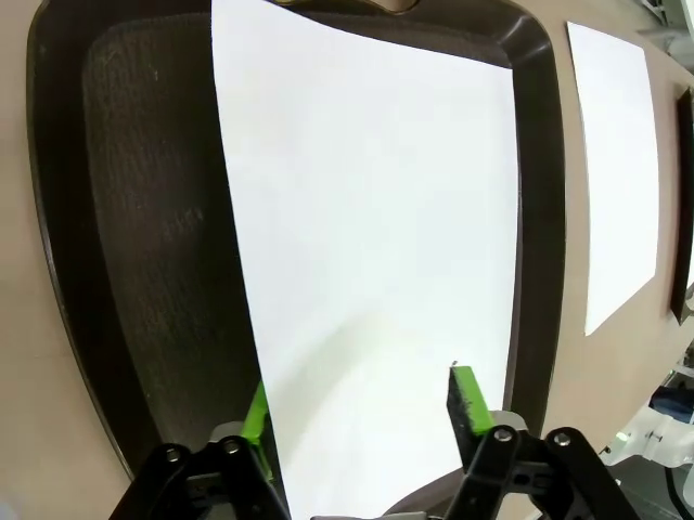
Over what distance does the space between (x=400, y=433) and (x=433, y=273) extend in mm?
110

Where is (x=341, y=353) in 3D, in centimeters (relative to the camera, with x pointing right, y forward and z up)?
(-0.1, 20.7, -4.9)

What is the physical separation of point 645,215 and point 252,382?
467 millimetres

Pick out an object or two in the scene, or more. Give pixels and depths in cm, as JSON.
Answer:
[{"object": "sheet", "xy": [369, 237], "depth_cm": 20.2}]

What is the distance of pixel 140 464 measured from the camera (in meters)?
0.152

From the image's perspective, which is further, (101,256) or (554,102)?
(554,102)

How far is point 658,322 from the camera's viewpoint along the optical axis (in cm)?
46.7

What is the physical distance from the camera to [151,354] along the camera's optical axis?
0.539ft

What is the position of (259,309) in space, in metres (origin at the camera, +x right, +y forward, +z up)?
(-0.039, 0.180, -0.022)

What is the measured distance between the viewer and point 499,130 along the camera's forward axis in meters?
0.229

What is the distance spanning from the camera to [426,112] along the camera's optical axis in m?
0.203

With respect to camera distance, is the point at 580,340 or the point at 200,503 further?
the point at 580,340

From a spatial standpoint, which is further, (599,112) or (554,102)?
(599,112)

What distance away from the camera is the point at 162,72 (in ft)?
0.472

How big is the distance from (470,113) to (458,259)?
9.0 centimetres

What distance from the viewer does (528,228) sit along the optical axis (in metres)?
0.252

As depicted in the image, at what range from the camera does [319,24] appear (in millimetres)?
167

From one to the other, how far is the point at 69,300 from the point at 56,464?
0.111m
